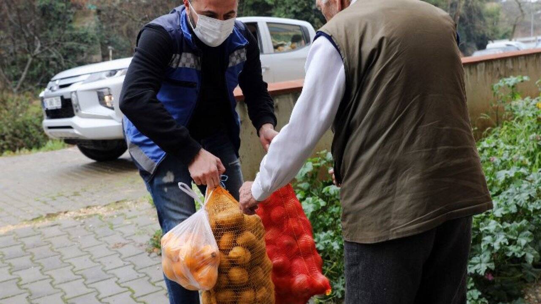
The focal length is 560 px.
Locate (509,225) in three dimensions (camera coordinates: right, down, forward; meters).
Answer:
(1.40, 0.43, 3.31)

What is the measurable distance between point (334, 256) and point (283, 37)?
268 inches

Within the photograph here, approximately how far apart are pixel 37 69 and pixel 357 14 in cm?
1854

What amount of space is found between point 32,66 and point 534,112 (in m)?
17.0

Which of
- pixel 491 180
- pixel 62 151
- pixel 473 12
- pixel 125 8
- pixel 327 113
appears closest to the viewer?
pixel 327 113

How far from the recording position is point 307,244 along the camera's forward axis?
2.70m

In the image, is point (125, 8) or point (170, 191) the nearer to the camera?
point (170, 191)

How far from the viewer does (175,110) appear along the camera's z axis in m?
2.39

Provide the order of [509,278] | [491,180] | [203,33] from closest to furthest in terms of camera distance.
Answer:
[203,33] → [509,278] → [491,180]

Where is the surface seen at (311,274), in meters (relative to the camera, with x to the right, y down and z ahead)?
(0.19, 0.58, 2.66)

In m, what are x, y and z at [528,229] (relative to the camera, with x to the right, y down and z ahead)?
(1.54, 0.47, 3.37)

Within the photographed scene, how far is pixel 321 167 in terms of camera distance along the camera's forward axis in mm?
4422

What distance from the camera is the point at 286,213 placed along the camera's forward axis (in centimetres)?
272

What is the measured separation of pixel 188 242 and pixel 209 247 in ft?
0.28

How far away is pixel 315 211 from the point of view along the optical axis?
3.86 meters

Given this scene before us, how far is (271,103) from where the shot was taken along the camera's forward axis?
9.61 ft

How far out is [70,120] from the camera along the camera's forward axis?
7.69 meters

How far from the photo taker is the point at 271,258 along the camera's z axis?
8.81ft

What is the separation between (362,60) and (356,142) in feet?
0.83

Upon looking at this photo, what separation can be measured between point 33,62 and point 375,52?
18621 mm

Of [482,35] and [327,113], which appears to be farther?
[482,35]

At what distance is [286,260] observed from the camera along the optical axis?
267 cm

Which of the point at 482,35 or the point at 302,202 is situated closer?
the point at 302,202
